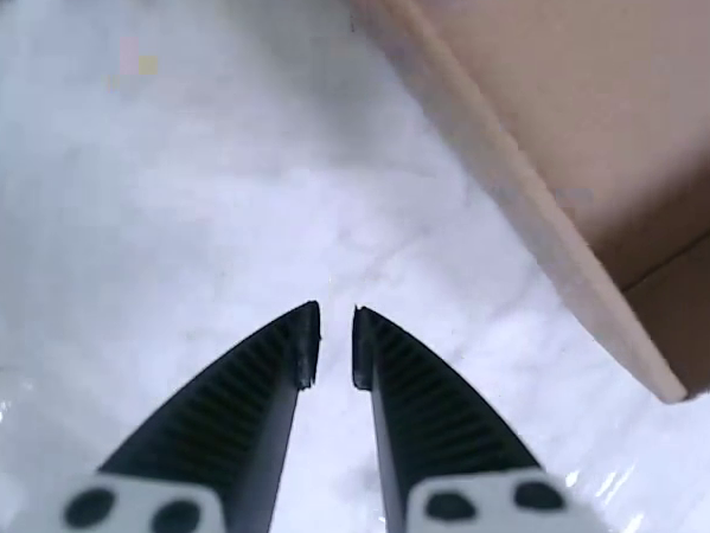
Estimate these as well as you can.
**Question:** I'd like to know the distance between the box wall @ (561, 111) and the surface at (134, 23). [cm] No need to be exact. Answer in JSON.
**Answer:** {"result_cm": 13}

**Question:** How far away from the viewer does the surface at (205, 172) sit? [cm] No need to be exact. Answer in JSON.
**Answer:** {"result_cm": 17}

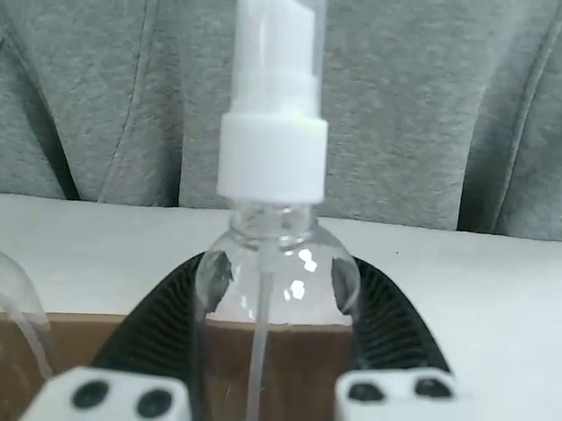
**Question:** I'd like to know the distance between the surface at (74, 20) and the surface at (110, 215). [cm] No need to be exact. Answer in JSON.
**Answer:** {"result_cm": 16}

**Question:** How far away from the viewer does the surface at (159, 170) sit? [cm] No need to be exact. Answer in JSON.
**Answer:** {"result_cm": 33}

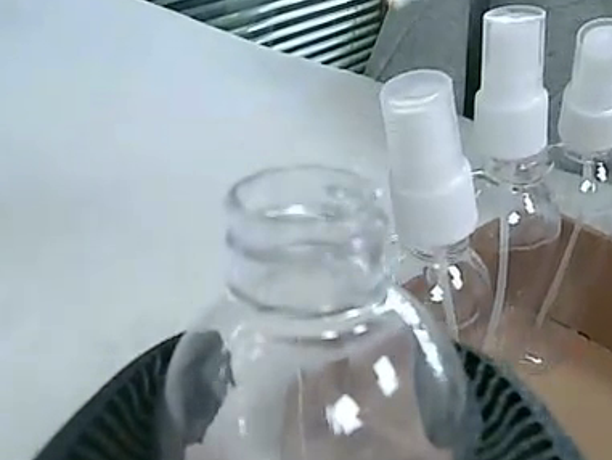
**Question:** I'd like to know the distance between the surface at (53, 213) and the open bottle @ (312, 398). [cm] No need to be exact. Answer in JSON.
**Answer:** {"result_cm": 33}

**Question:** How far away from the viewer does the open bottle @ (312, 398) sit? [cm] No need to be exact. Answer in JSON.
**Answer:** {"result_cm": 10}

